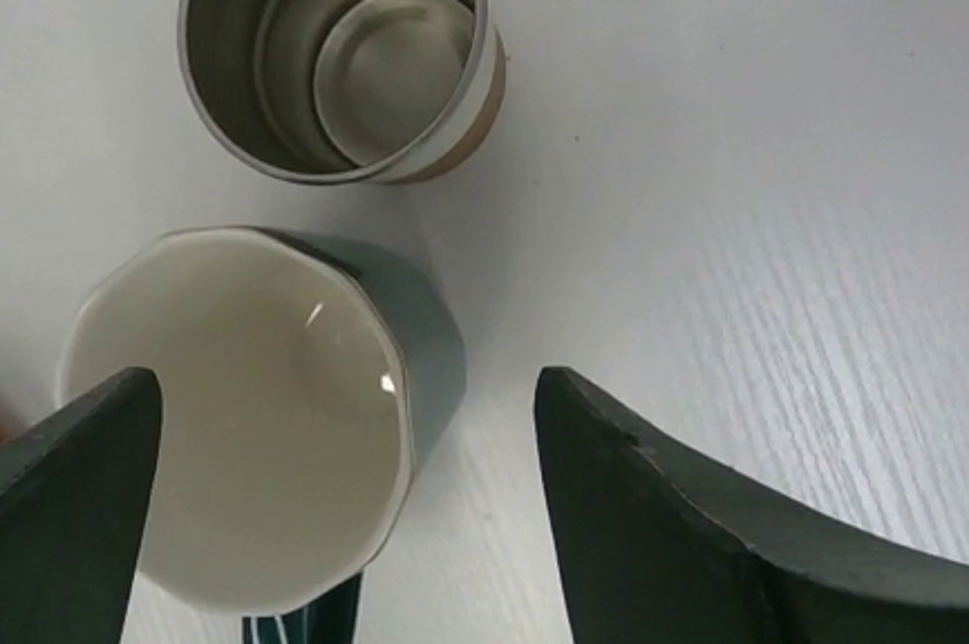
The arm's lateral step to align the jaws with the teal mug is 0.6 inches to the left.
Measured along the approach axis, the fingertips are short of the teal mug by 3.2 inches.
